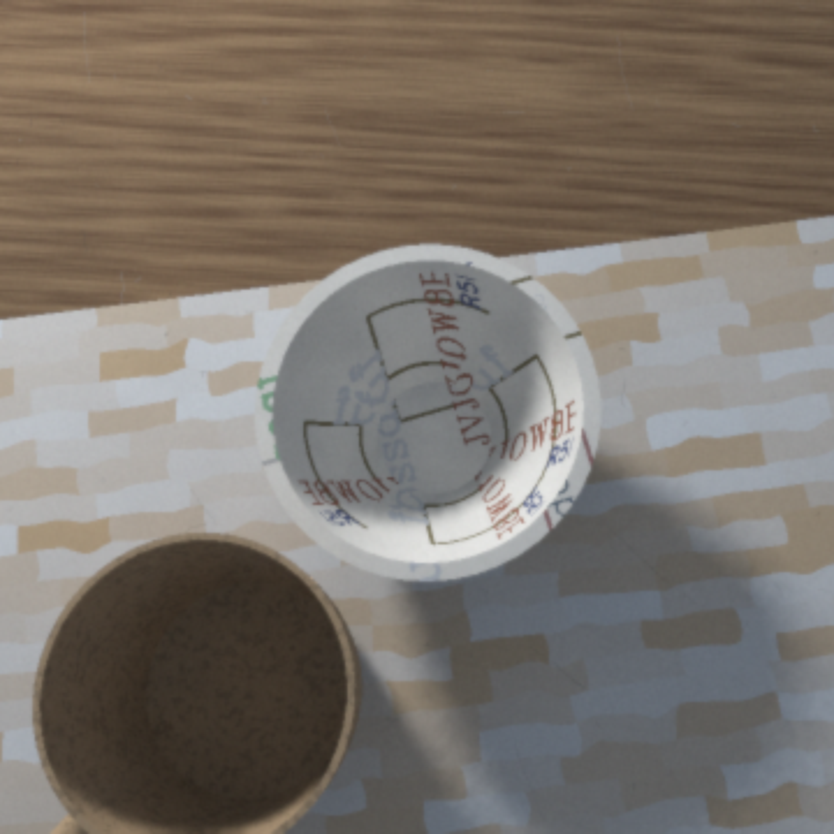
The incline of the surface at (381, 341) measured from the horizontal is 55 deg.
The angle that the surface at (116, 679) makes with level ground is 84 deg.
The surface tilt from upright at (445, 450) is 90 deg.
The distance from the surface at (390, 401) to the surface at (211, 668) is 9.9 cm.
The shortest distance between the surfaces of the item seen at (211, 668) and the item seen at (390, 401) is 0.8 cm.
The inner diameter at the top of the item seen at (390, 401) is 8.8 cm.
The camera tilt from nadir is 14 deg.
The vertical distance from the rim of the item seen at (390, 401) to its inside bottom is 4.1 cm.
